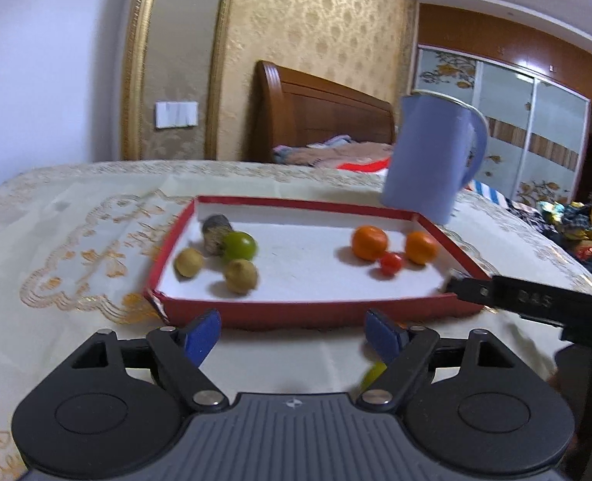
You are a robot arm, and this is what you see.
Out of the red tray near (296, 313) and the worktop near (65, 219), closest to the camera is the red tray.
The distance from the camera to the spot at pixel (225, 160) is 1214 mm.
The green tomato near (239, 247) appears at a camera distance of 268 mm.
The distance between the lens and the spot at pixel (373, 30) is 1835 mm.
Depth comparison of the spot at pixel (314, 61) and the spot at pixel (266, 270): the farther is the spot at pixel (314, 61).
